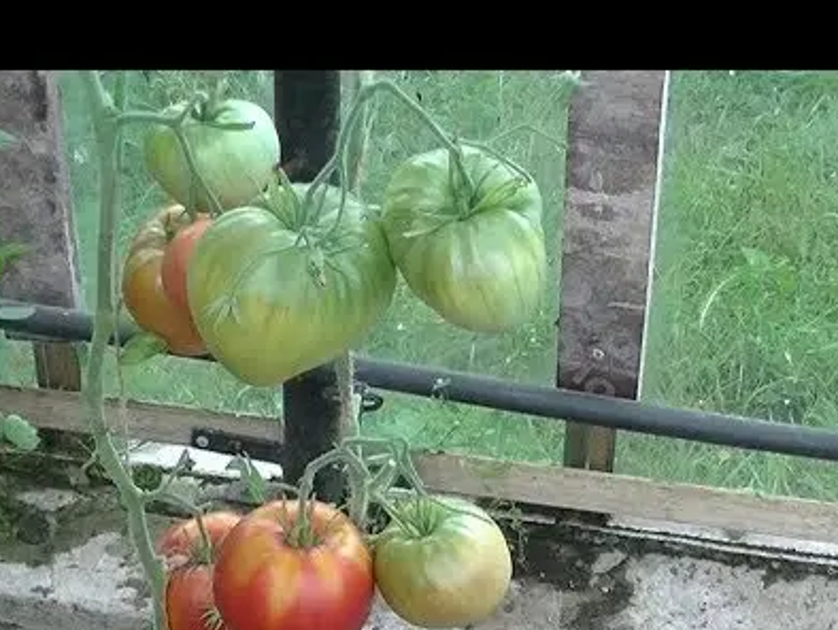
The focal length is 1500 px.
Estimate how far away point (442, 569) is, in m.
0.93
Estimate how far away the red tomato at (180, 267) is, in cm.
90.4
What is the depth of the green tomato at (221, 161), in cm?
88.5
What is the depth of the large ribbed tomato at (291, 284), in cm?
76.9
